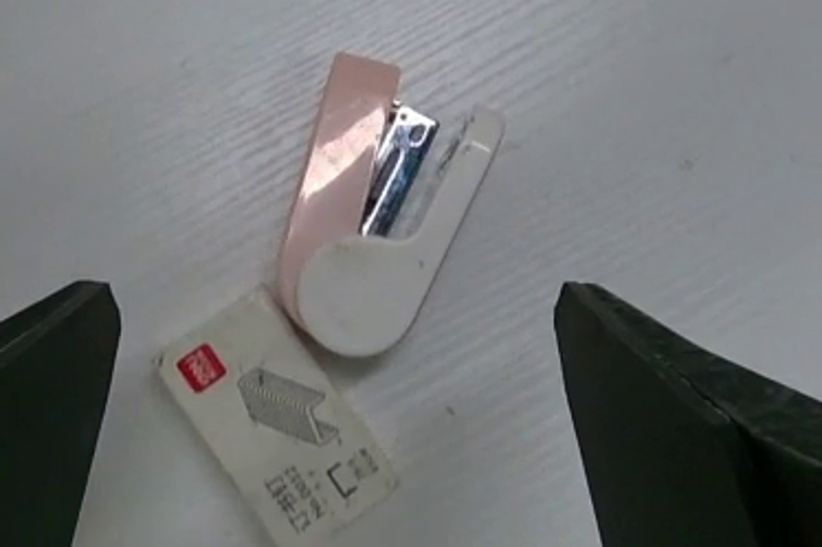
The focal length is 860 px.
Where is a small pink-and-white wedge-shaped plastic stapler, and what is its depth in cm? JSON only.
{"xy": [352, 277], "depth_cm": 18.1}
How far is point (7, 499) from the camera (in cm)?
10.5
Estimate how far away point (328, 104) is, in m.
0.191
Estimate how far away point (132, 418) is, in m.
0.198
